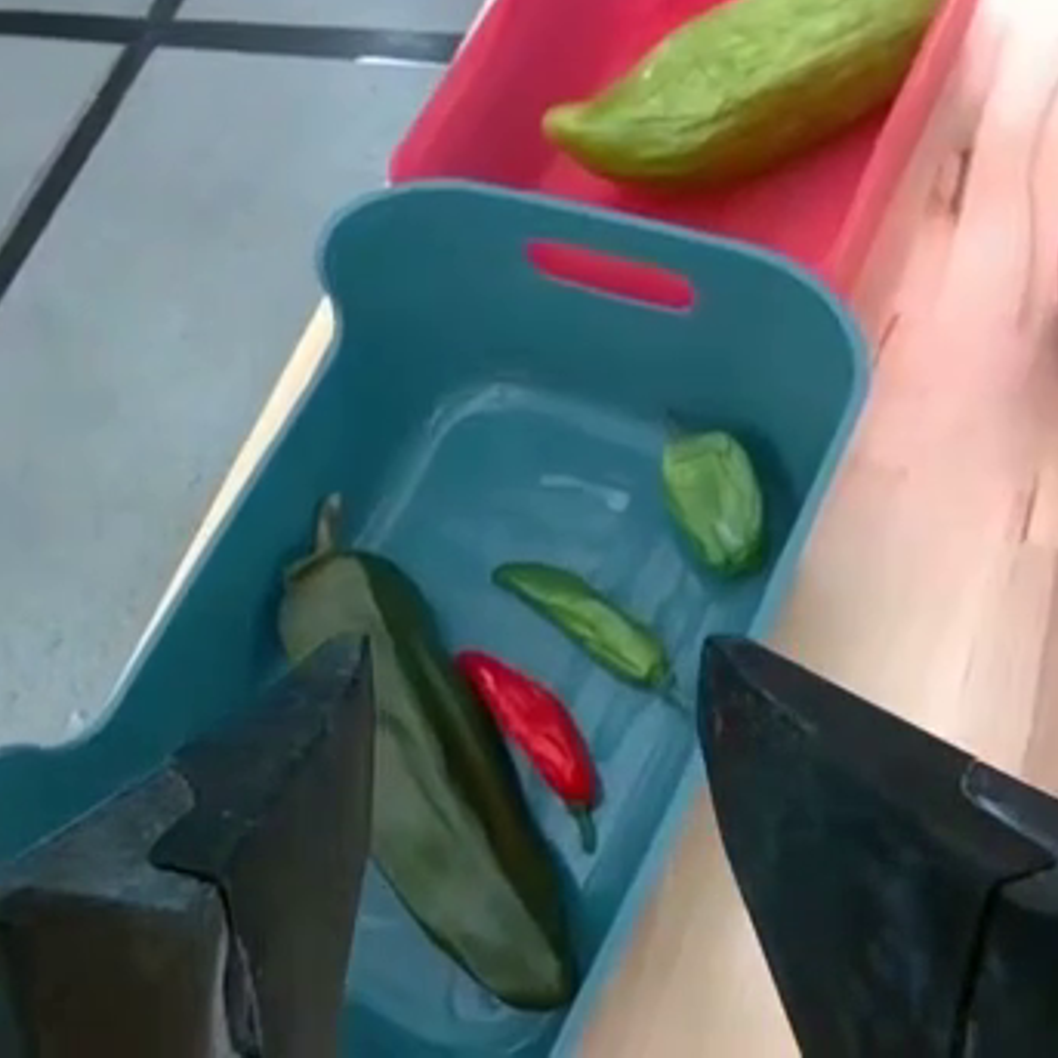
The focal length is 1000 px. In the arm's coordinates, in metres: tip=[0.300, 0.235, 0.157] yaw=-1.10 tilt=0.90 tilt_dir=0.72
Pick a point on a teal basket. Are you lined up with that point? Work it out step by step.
Teal basket: pixel (590, 566)
Where the gripper would land, going straight down: (641, 837)
Error right in the image ≈ -0.016 m
Error up in the image ≈ 0.090 m
Image right, in the arm's axes = (cos(yaw), sin(yaw)) = (cos(-1.10), sin(-1.10)) = (0.454, -0.891)
Image up, in the arm's axes = (-sin(yaw), cos(yaw)) = (0.891, 0.454)
Move = error right × image right + error up × image up = -0.016 × (0.454, -0.891) + 0.090 × (0.891, 0.454) = (0.073, 0.055) m
New position = tip + move = (0.300, 0.235) + (0.073, 0.055) = (0.373, 0.290) m
Distance to move = √(0.073² + 0.055²) = 0.091 m
Lined up (within 0.02 m)? 0.091 ≥ 0.02, so no
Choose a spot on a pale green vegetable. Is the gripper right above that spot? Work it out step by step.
Pale green vegetable: pixel (744, 72)
Where the gripper would land, going straight down: (641, 837)
Error right in the image ≈ 0.048 m
Error up in the image ≈ 0.218 m
Image right, in the arm's axes = (cos(yaw), sin(yaw)) = (cos(-1.10), sin(-1.10)) = (0.454, -0.891)
Image up, in the arm's axes = (-sin(yaw), cos(yaw)) = (0.891, 0.454)
Move = error right × image right + error up × image up = 0.048 × (0.454, -0.891) + 0.218 × (0.891, 0.454) = (0.216, 0.056) m
New position = tip + move = (0.300, 0.235) + (0.216, 0.056) = (0.516, 0.291) m
Distance to move = √(0.216² + 0.056²) = 0.223 m
Lined up (within 0.02 m)? 0.223 ≥ 0.02, so no
